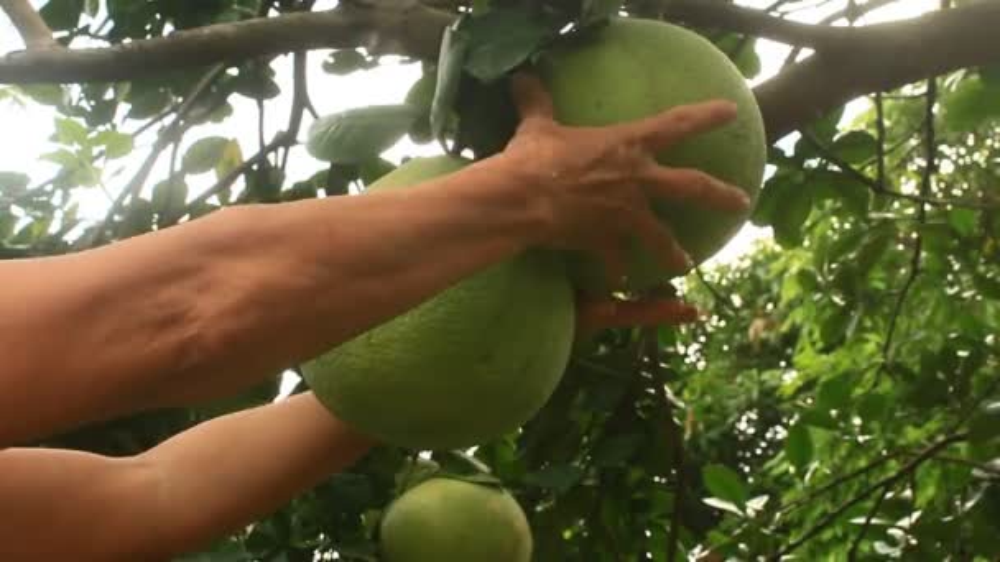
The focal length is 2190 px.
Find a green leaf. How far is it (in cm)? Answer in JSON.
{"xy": [448, 78], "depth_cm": 156.3}
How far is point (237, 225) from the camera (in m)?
1.482
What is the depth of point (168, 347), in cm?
144.3
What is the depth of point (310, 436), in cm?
191.9
